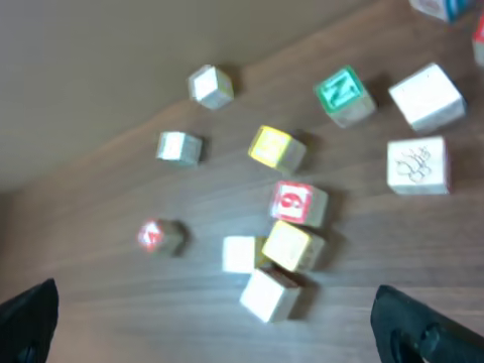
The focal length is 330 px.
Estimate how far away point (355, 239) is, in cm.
24.5
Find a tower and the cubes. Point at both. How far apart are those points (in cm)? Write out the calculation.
Tower: pixel (299, 202), depth: about 24.9 cm
Cubes: pixel (270, 148), depth: about 27.8 cm
Offset across the image: about 4.7 cm
Depth offset = 27.8 - 24.9 = 2.9 cm
Total distance = sqrt(offset across the image^2 + depth offset^2) = sqrt(4.7^2 + 2.9^2) = 5.5 cm
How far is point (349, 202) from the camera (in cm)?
25.4
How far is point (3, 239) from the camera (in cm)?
72.5
